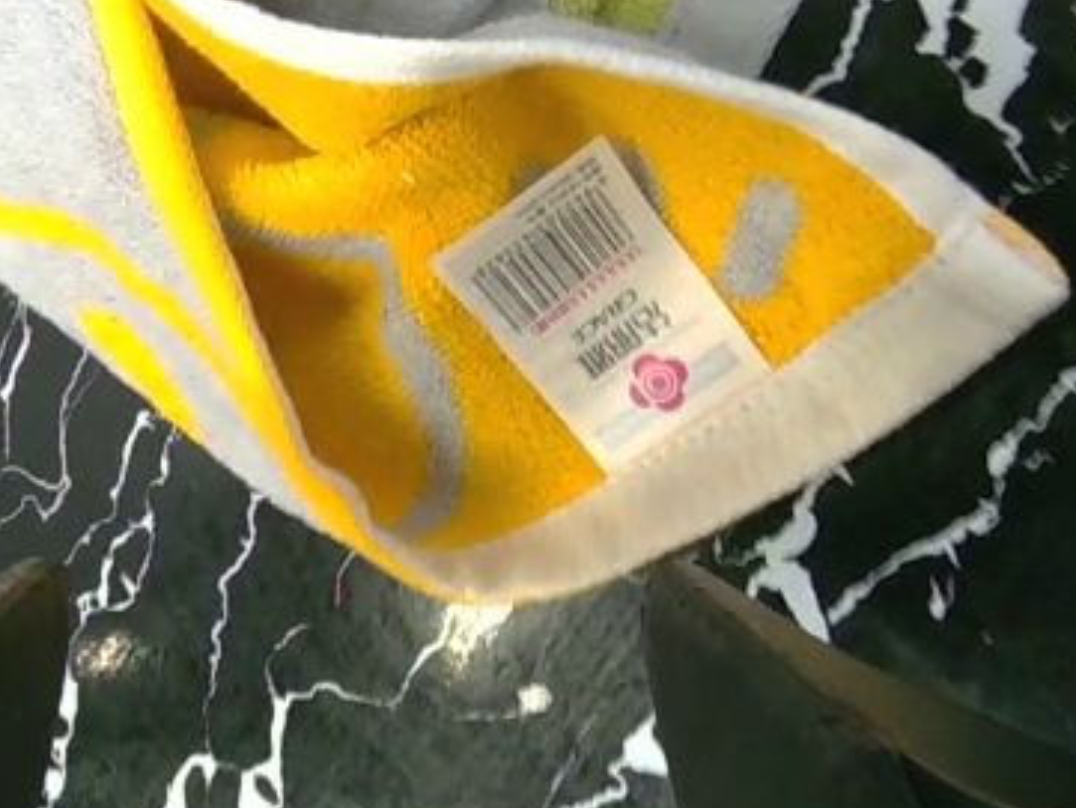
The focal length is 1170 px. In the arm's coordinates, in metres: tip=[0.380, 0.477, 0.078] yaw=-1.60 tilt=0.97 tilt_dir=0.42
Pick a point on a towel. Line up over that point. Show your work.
Towel: pixel (523, 293)
Going straight down, the gripper lands at: (498, 546)
Error right in the picture ≈ 0.008 m
Error up in the picture ≈ 0.038 m
Picture right, in the arm's axes = (cos(yaw), sin(yaw)) = (cos(-1.60), sin(-1.60)) = (-0.029, -1.000)
Picture up, in the arm's axes = (-sin(yaw), cos(yaw)) = (1.000, -0.029)
Move = error right × picture right + error up × picture up = 0.008 × (-0.029, -1.000) + 0.038 × (1.000, -0.029) = (0.038, -0.009) m
Goal = tip + move = (0.380, 0.477) + (0.038, -0.009) = (0.418, 0.468) m
Length of the move = √(0.038² + (-0.009)²) = 0.039 m
Already lined up (within 0.02 m)? 0.039 ≥ 0.02, so no
